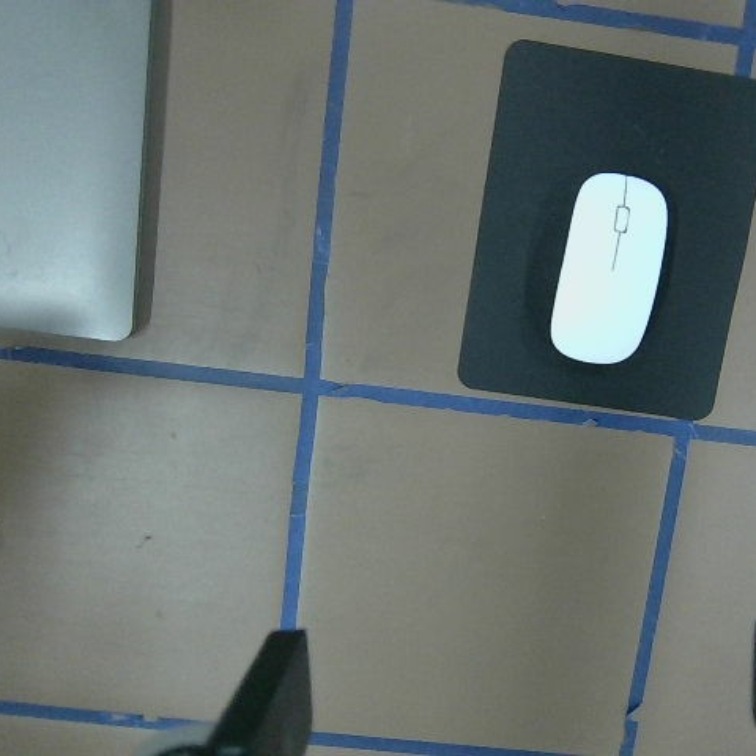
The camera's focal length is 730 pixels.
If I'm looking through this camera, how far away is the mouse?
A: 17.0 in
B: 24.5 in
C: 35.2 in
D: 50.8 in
A: 17.0 in
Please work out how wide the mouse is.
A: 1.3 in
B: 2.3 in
B: 2.3 in
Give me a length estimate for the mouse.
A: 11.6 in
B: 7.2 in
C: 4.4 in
C: 4.4 in
